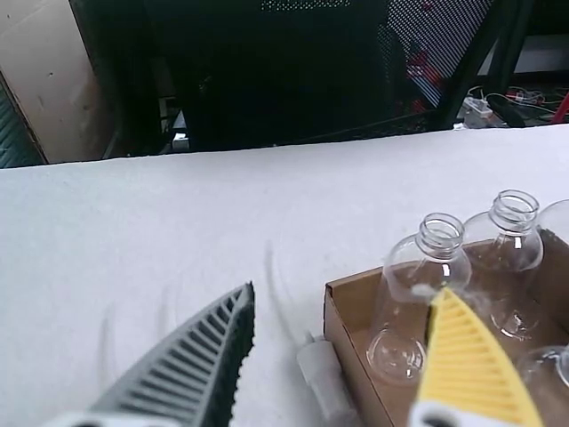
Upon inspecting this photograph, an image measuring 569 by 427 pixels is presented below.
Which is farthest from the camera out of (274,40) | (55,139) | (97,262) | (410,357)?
(55,139)

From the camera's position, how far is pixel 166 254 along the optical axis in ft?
1.199

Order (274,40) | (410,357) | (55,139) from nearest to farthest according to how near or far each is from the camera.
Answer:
(410,357)
(274,40)
(55,139)

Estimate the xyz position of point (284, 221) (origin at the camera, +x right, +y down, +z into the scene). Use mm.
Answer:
(-2, 6, 390)

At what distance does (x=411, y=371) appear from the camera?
0.846ft

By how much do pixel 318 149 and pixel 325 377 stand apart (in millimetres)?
302

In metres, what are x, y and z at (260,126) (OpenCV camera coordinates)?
(-0.040, -0.141, 0.644)

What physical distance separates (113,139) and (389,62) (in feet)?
2.969

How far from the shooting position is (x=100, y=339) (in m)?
0.305

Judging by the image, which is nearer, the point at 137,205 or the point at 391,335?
the point at 391,335

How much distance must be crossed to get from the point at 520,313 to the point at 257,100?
454 mm

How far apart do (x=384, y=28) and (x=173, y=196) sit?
0.362 metres

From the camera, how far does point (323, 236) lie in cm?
37.2

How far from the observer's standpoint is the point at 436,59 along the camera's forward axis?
577mm

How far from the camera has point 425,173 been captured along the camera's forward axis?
439 millimetres

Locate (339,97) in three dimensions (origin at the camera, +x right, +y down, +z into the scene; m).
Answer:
(0.081, -0.179, 0.614)

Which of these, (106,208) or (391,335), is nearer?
(391,335)

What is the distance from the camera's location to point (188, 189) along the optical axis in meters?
0.436

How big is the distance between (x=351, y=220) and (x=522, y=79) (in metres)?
1.877

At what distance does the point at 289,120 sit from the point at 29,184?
1.200 feet

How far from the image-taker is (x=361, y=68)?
0.582m

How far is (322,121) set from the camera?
642 millimetres

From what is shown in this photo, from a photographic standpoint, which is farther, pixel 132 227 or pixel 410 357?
pixel 132 227
